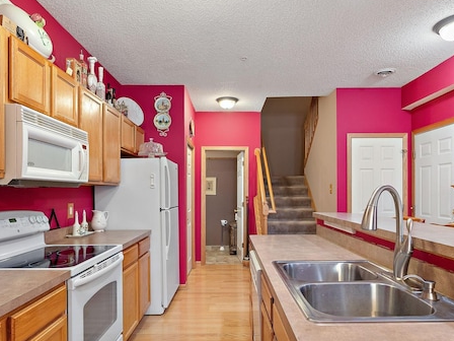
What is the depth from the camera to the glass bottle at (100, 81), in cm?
299.4
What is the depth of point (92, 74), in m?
2.857
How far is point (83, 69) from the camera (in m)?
2.746
